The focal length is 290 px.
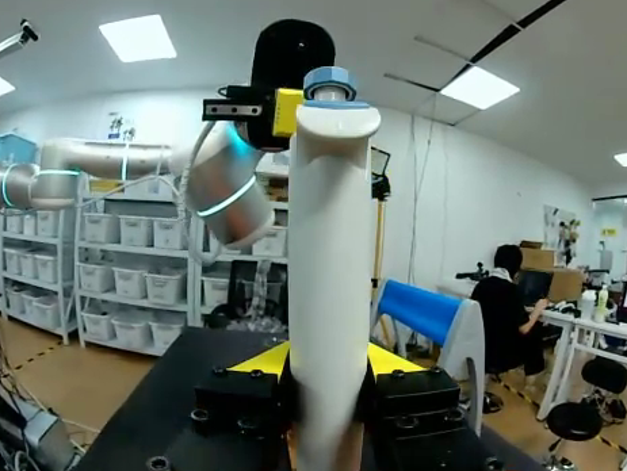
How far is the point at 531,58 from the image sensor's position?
1.410 m

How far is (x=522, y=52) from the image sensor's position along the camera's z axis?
1.387m

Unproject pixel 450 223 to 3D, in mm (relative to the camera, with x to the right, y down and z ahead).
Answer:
(1532, -136, 2955)

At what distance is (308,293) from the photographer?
0.082 metres

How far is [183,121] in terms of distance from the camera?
2.515 meters

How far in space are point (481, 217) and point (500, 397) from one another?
2.166m

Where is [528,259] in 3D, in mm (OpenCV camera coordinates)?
(2820, 298, 2973)

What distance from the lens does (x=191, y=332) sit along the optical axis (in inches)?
34.69

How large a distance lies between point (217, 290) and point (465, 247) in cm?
266.2

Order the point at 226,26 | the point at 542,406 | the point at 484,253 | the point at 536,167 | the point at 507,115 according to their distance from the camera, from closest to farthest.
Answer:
1. the point at 542,406
2. the point at 226,26
3. the point at 507,115
4. the point at 484,253
5. the point at 536,167

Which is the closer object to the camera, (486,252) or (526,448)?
(526,448)

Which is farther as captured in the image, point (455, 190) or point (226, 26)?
point (455, 190)

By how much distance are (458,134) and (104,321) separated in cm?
418.7

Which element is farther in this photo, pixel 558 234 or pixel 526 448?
pixel 558 234

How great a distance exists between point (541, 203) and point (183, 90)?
4.949 meters

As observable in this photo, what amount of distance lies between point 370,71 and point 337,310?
2643 millimetres

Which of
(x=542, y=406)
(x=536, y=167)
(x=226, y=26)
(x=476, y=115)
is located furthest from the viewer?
(x=536, y=167)

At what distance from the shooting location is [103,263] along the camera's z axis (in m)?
2.193

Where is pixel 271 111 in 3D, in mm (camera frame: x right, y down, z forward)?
(-32, -92, 198)

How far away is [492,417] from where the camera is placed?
4.422 feet

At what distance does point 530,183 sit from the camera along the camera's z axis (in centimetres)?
324.0

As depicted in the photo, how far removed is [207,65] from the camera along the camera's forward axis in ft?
7.125

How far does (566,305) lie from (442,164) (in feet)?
7.020
